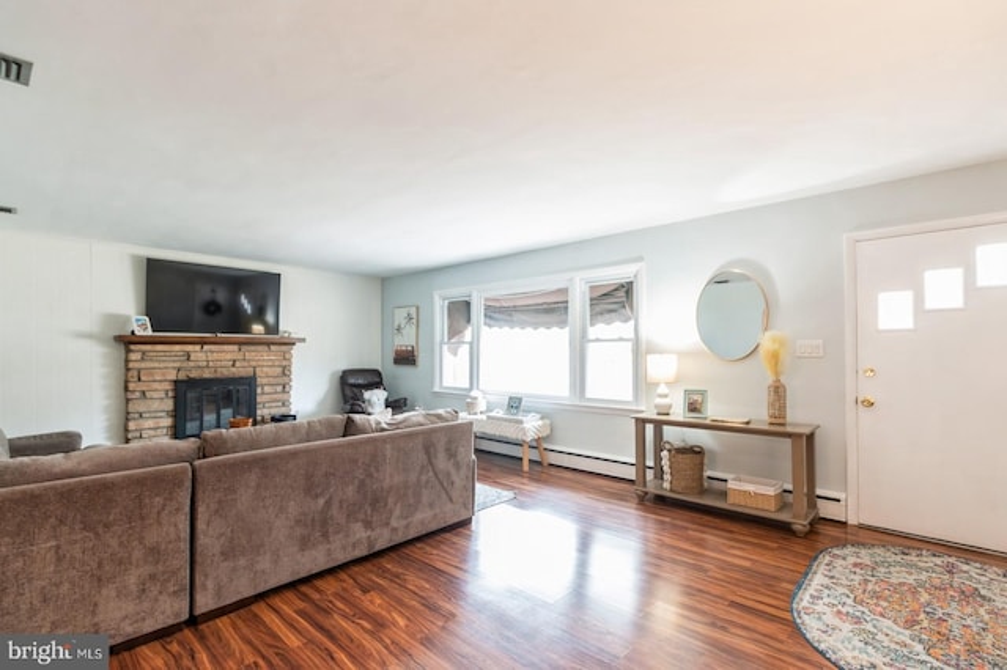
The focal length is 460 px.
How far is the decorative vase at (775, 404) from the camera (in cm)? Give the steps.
Opposite edges: (776, 378), (778, 425)
Real size ~ 33.8 cm
Apparent size = sqrt((778 - 776)**2 + (425 - 378)**2) = 47 px
Distance from the camera = focal length * real size / apparent size = 460 * 33.8 / 47 = 330.8 cm
